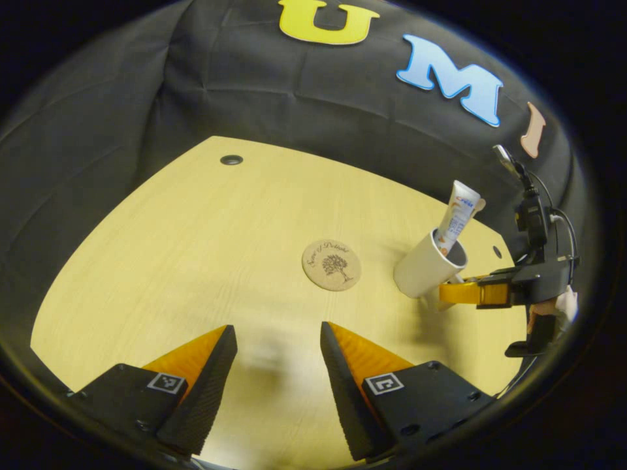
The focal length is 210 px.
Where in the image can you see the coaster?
(331,264)

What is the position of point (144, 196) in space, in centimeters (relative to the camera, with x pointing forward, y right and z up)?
(28.9, -30.9, 8.6)

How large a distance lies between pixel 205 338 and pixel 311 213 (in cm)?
29.5

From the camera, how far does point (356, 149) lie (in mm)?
572

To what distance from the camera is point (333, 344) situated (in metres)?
0.106

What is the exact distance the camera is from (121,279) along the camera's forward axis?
18.0 centimetres

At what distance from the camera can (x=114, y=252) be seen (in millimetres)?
199

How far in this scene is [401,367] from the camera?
3.03 inches

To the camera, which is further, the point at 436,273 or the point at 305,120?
the point at 305,120

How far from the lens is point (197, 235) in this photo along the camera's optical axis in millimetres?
265

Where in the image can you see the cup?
(422, 267)

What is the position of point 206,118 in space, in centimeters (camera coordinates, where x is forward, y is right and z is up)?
(52.5, -33.4, 44.7)

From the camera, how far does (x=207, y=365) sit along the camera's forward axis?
72 mm

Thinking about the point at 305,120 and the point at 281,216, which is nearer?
the point at 281,216

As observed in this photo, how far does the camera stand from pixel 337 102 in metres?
0.463

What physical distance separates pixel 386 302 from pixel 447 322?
146mm

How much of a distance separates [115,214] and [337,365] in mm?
414

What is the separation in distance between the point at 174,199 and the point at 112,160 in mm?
400

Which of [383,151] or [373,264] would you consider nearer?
[373,264]
